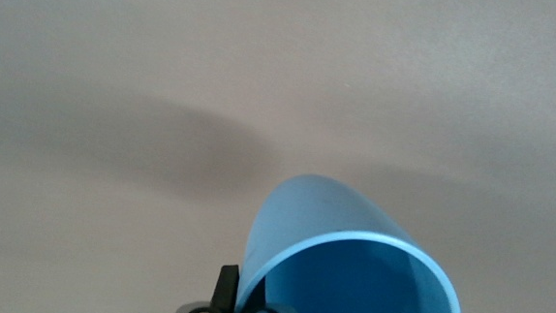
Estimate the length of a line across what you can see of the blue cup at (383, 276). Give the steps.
Actual size ≈ 8.1 cm
Endpoints: (249, 237), (457, 298)
Size in the image = √((457 - 249)² + (298 - 237)²) = 217 px
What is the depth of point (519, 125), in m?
0.296
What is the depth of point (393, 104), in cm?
29.2
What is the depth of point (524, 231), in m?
0.326
